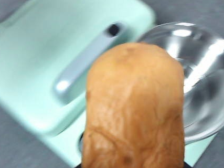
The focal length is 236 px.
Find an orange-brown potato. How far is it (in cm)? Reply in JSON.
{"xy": [133, 133], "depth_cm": 9.5}
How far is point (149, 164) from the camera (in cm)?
9.7
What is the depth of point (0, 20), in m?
0.456
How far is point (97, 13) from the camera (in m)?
0.367
